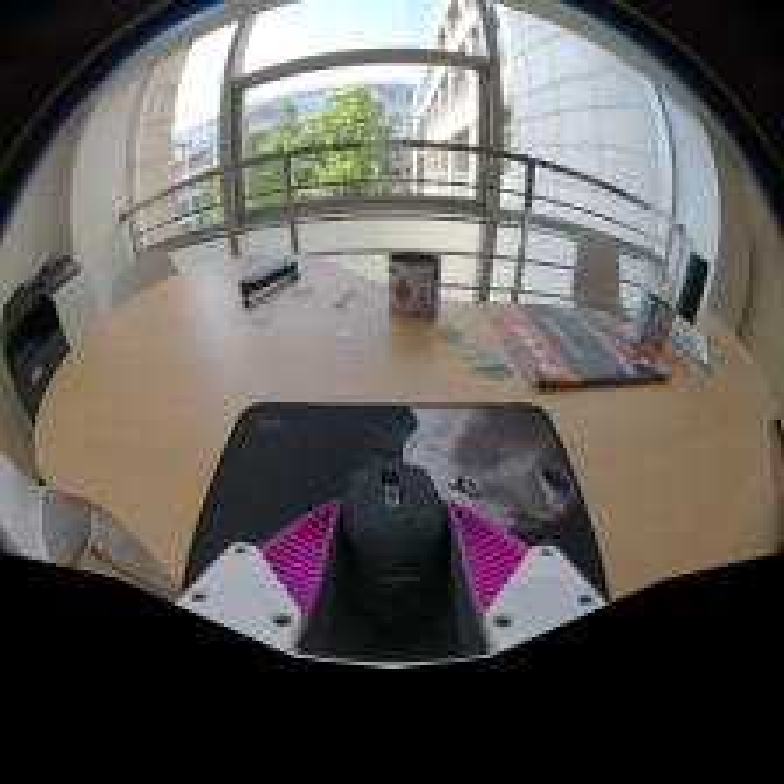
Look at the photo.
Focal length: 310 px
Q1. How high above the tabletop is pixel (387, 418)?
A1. Its height is 0.000 meters.

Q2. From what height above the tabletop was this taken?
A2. The camera is at 0.197 meters.

